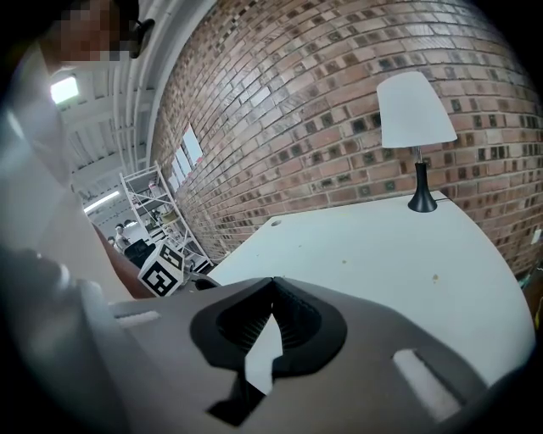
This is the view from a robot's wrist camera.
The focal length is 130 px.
[request] For this image, determine the depth of the point at x=262, y=234.
[reply] 59.4 centimeters
[request] I'd like to know which is nearer the camera: the point at x=249, y=181 or the point at x=306, y=208.
[reply] the point at x=306, y=208
[request] How far off is the point at x=251, y=188 from whoever took this picture?
[reply] 76.0 centimeters
[request] How far is the point at x=306, y=208 to the point at x=301, y=104?
[reply] 45.7 centimeters
[request] Assess if the point at x=312, y=289 is at a larger distance from the camera than the point at x=195, y=246.
[reply] no
[request] From this vantage point, how far off is the point at x=301, y=104?
[reply] 40.2 centimeters
[request] What is the Euclidean distance between the point at x=251, y=188 and the point at x=312, y=289?
[reply] 73.0 centimeters
